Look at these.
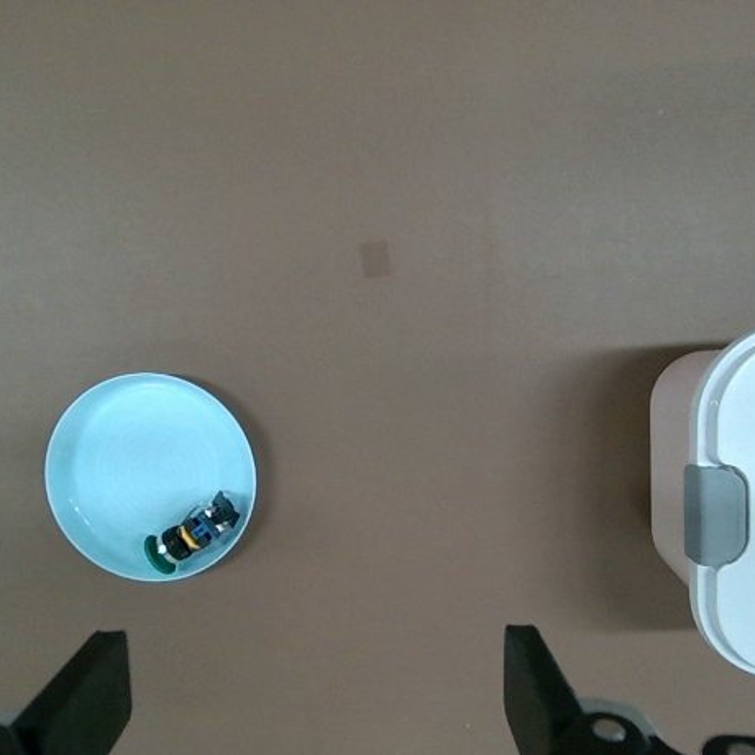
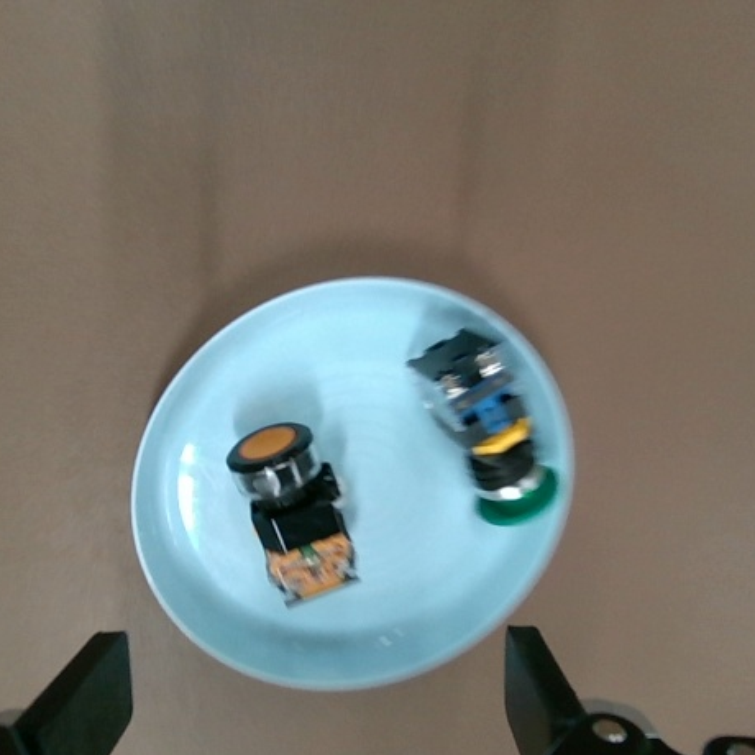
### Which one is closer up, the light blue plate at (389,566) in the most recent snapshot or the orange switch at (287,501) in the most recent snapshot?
The orange switch.

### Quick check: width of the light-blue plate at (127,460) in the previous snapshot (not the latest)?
0.188 meters.

